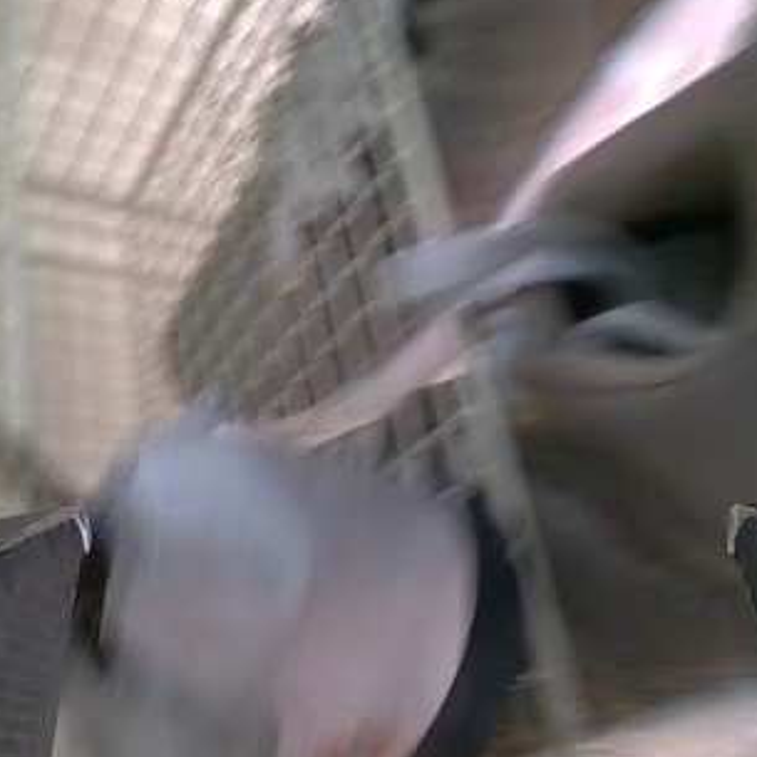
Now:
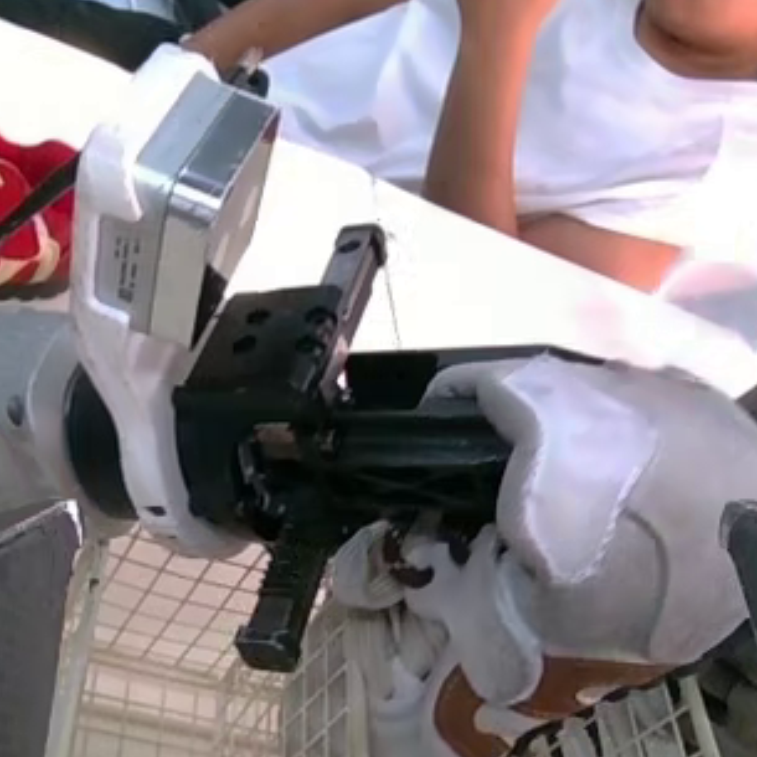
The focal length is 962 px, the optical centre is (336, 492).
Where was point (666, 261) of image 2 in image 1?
out of view
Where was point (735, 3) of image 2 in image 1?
out of view
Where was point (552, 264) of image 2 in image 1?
out of view
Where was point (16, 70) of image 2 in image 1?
out of view
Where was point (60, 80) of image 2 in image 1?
out of view
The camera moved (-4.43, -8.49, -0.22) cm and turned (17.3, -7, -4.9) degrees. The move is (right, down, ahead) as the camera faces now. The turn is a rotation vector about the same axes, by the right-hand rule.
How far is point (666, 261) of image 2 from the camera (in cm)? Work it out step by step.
Match in image 1: out of view, so can't triangulate
Estimated depth ≈ 90.0 cm
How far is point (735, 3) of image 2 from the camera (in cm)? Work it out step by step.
Match in image 1: out of view, so can't triangulate
Estimated depth ≈ 83.3 cm
